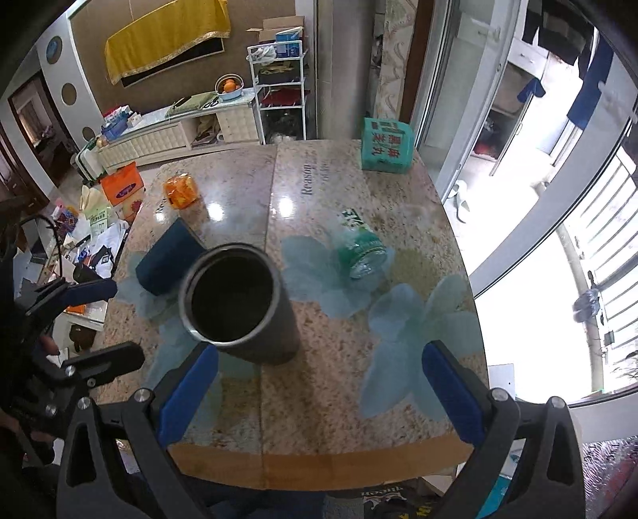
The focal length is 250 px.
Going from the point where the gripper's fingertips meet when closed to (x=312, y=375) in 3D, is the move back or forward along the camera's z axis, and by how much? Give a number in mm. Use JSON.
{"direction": "forward", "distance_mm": 162}

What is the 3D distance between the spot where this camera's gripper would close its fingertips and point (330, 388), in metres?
0.19

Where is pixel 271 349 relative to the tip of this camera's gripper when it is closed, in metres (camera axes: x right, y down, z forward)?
(-0.041, 0.027, 0.061)

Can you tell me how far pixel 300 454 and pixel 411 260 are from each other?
32.3 centimetres

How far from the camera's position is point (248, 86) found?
1.42 m

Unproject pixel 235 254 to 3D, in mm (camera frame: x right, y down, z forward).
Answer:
(-62, -13, 172)

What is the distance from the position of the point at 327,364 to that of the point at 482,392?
24.9cm

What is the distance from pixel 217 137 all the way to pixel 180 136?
313mm

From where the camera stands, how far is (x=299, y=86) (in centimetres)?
133.3

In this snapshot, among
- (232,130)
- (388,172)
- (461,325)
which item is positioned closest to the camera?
(461,325)

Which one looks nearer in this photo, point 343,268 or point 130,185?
point 343,268

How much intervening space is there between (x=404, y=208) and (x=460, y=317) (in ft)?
0.70

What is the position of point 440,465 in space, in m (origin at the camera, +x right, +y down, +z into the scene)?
(0.163, 0.263, 0.224)

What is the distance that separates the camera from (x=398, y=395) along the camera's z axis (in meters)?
0.28

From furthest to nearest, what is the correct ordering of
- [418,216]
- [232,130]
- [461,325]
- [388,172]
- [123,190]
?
[232,130] > [123,190] > [388,172] > [418,216] > [461,325]

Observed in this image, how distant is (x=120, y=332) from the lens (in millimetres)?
308

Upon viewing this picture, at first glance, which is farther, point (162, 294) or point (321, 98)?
point (321, 98)

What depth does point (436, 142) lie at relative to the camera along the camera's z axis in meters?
1.40

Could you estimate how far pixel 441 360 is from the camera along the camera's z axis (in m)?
0.09

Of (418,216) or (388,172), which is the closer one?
(418,216)

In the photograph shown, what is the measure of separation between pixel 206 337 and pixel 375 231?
315 millimetres

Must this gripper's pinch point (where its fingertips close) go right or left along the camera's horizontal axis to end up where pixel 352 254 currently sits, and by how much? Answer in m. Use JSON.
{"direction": "right", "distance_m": 0.038}

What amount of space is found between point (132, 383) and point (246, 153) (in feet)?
1.69

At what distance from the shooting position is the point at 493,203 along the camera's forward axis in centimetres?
145.5

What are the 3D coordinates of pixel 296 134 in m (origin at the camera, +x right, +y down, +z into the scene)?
(-0.178, -1.012, 1.599)

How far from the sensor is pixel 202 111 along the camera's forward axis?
4.239ft

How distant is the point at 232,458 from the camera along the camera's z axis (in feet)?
0.78
